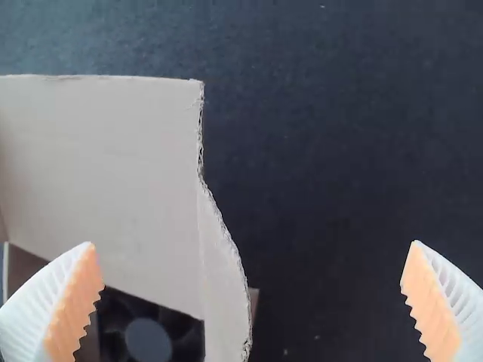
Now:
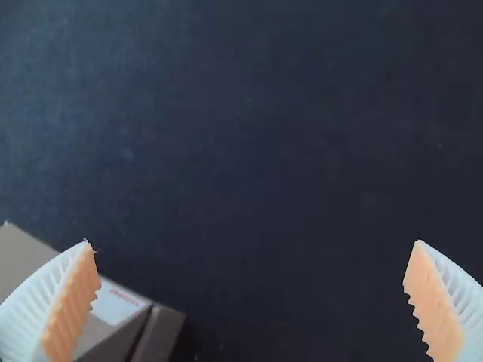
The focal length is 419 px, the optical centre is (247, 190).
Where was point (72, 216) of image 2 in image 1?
hidden
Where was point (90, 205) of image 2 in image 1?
hidden
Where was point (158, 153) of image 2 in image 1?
[210, 82]
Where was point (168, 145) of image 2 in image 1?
[223, 69]
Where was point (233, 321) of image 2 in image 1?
[327, 310]
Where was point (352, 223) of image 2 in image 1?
[475, 174]
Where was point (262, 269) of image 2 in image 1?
[364, 240]
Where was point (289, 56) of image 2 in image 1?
out of view
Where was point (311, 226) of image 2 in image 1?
[425, 179]
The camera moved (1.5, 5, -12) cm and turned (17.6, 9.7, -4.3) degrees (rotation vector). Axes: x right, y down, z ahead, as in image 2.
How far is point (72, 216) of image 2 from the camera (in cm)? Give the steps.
Same point in image 1: hidden, so can't triangulate
Depth ≈ 42.2 cm
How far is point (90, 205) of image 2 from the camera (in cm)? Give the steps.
Same point in image 1: hidden, so can't triangulate
Depth ≈ 42.4 cm
